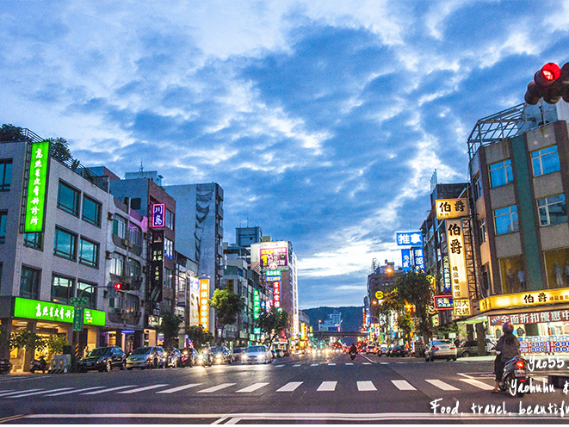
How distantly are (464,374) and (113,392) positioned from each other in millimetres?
12588

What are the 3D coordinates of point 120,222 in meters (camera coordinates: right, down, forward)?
(-16.78, 0.93, 56.67)

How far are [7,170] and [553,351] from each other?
39.7 meters

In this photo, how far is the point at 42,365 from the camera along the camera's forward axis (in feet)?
122

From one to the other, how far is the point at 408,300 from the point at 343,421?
47809mm

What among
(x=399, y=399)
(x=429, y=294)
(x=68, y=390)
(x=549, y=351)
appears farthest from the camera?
(x=429, y=294)

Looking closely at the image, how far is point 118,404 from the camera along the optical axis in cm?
1193

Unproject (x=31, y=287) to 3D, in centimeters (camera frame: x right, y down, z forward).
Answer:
(-1871, 551, 4107)

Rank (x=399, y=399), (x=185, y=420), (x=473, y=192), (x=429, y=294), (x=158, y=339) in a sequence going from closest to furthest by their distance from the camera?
(x=185, y=420) < (x=399, y=399) < (x=473, y=192) < (x=429, y=294) < (x=158, y=339)

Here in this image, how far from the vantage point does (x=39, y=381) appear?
22180 mm

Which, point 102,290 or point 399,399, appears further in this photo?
point 102,290

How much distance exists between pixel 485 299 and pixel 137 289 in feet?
119

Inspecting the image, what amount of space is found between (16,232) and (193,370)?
1681 centimetres

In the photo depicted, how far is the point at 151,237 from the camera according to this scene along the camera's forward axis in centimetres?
6339

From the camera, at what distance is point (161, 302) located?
64.5 meters

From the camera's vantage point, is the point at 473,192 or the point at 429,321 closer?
the point at 473,192

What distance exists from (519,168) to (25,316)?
36.4m

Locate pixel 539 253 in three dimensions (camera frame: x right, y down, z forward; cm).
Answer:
(1735, 273, 3645)

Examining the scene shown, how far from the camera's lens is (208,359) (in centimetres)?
4726

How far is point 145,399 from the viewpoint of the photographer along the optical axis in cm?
1286

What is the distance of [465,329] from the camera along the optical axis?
6168cm

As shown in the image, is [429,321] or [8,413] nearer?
[8,413]

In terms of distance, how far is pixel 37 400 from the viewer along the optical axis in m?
13.0
